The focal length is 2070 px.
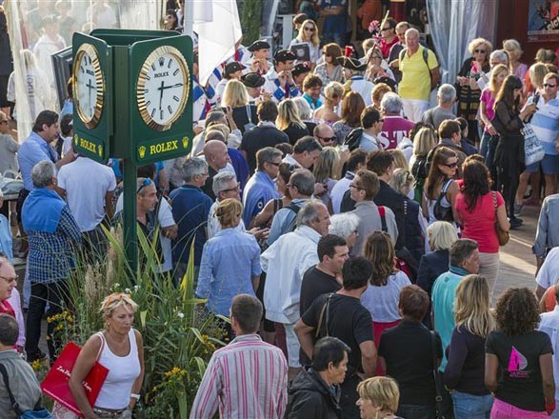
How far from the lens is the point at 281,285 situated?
15.0 metres

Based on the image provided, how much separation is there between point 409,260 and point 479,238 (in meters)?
1.36

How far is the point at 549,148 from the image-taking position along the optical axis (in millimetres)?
26170

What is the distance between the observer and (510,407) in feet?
41.5

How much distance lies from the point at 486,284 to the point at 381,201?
4.03 meters

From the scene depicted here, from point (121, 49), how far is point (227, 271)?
3.13 meters

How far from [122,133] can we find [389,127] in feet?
32.3

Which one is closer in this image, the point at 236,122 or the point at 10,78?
the point at 236,122

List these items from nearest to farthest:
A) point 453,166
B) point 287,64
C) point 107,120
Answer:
point 107,120 → point 453,166 → point 287,64

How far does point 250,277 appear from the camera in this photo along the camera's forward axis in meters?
15.7

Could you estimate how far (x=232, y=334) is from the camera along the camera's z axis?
16.4m

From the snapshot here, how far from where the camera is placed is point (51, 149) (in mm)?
20562

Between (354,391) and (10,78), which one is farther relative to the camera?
(10,78)

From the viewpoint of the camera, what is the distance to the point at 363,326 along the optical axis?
1279cm

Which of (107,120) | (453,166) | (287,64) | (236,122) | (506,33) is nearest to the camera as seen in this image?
(107,120)

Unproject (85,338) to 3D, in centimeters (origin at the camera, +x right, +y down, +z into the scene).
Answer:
(-125, 83, 1329)

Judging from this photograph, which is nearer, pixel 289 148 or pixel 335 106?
pixel 289 148

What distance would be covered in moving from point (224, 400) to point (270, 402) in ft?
1.05

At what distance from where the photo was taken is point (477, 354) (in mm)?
13086

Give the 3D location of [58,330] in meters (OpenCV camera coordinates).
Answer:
(-1.51, 0.83, 14.17)

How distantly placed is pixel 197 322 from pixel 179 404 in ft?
2.55

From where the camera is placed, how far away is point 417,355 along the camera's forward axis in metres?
12.8

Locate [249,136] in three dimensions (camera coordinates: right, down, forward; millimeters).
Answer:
(-301, -742, 21076)
